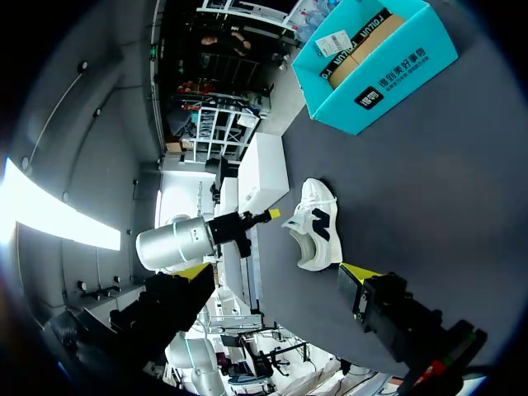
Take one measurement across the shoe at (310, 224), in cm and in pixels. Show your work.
Real size ≈ 14.5 cm
Edges: (286, 227), (336, 222)
Apparent size = sqrt((336 - 286)^2 + (227 - 222)^2) = 50 px
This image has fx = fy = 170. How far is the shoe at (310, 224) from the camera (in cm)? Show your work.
Depth = focal length * real size / apparent size = 170 * 14.5 / 50 = 49.3 cm
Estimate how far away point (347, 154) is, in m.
0.456
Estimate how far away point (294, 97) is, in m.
2.320
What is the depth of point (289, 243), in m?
0.749
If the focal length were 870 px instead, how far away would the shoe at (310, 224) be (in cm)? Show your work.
Depth = focal length * real size / apparent size = 870 * 14.5 / 50 = 252.3 cm
